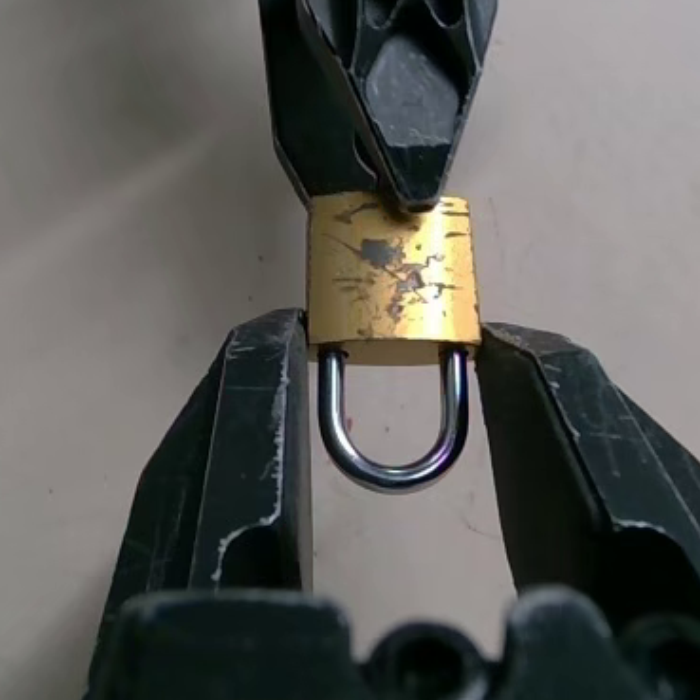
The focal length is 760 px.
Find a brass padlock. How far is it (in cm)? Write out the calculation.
Pixel: (391, 293)
Edges: (394, 213), (394, 492)
Apparent span = 492 - 213 = 279 px
True span ≈ 3.9 cm
Depth = focal length * true span / apparent span = 760 * 3.9 / 279 = 10.6 cm
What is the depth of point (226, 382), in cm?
8.0
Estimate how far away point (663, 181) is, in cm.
29.9
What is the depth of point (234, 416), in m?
0.074
